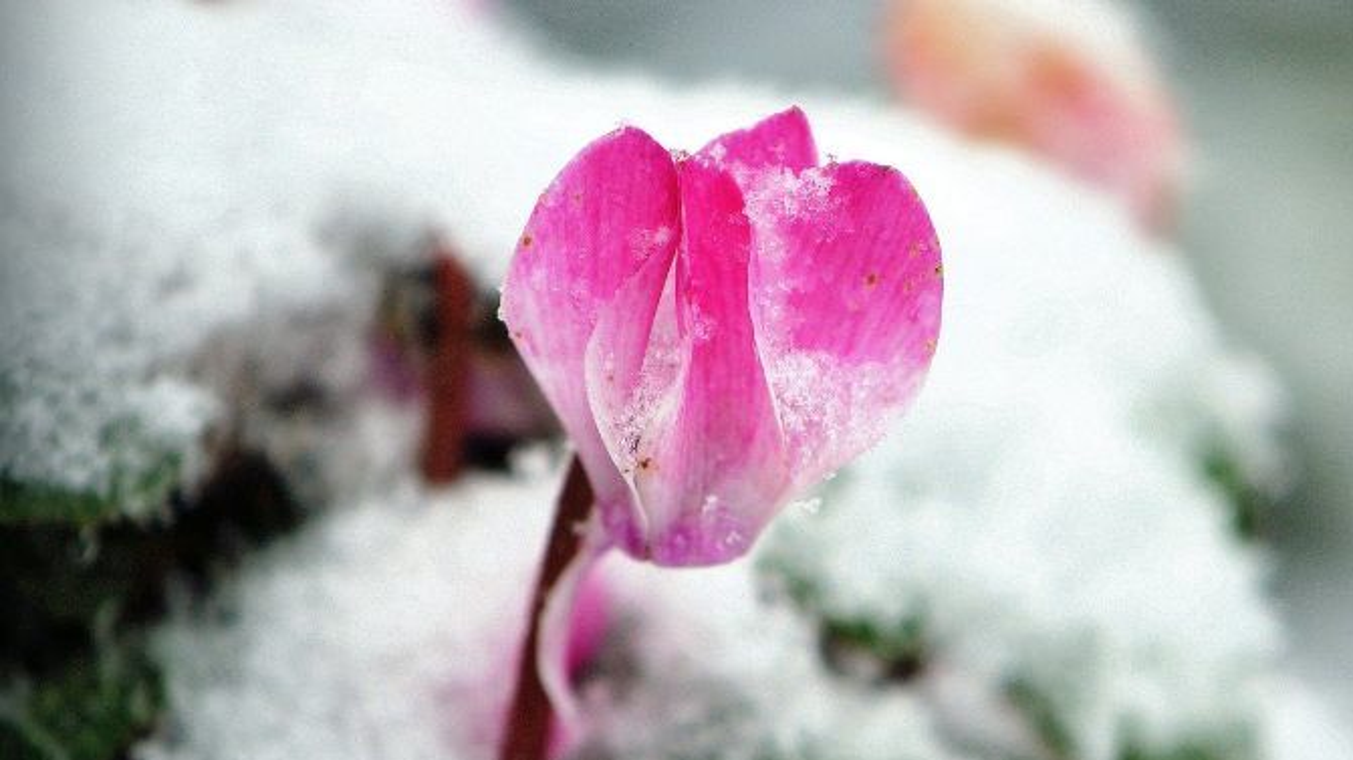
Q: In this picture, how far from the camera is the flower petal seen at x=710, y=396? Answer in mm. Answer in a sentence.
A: Measured from the camera, the flower petal seen at x=710, y=396 is 108 mm away.
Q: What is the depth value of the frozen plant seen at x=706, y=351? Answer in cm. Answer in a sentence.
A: The camera is separated from the frozen plant seen at x=706, y=351 by 10.6 cm.
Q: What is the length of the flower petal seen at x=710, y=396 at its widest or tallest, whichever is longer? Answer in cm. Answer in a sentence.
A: Based on the photo, the length of the flower petal seen at x=710, y=396 is estimated at 2.1 cm.
